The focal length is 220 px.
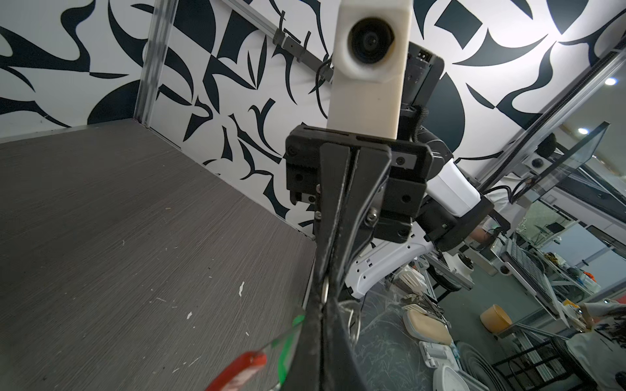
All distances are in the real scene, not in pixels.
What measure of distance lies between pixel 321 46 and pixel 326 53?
0.022 meters

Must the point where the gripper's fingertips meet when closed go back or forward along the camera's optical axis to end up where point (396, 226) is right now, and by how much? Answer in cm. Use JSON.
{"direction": "forward", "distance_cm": 6.5}

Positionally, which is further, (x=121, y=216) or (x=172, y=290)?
(x=121, y=216)

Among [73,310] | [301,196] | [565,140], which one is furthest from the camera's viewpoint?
[565,140]

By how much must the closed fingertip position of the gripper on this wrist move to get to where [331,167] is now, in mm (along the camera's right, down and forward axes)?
(7, -61, 31)

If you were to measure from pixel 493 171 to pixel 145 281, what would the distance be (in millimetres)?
873

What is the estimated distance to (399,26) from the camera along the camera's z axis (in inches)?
3.90

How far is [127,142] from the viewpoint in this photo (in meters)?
0.624

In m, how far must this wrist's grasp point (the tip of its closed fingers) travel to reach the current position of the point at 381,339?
0.644

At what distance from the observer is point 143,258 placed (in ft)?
1.417

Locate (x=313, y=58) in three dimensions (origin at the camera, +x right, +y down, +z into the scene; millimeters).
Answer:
(-22, -324, 587)

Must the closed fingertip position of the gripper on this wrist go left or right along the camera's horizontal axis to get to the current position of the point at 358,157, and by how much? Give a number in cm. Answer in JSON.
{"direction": "right", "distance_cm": 2.3}

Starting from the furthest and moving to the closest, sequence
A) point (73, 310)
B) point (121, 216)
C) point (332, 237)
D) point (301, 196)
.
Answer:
point (121, 216) → point (73, 310) → point (301, 196) → point (332, 237)

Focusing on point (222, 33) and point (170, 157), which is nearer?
point (222, 33)

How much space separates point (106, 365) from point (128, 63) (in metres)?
0.693

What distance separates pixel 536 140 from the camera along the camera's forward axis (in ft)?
1.885

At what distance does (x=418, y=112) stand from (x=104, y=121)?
86.5 centimetres

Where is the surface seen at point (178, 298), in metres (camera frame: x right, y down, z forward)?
(-0.272, 0.199, 0.415)

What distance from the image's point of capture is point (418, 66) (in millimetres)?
183

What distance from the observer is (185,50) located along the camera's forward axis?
65.9 cm

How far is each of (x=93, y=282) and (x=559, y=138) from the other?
41.25 inches

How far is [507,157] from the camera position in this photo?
60.1cm

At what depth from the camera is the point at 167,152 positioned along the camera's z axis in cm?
68.1

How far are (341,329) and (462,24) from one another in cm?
70.8

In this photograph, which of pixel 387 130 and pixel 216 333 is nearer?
pixel 387 130

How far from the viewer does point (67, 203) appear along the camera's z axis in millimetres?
425

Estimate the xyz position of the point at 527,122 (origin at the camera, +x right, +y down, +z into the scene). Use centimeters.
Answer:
(55.4, -16.3, 58.8)
